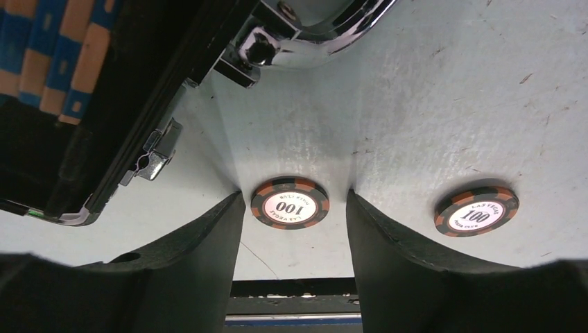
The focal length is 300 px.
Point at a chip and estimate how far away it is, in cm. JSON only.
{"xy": [290, 205], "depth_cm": 15.1}
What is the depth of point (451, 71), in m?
0.10
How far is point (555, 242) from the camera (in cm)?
18.6
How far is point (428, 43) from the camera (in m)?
0.09
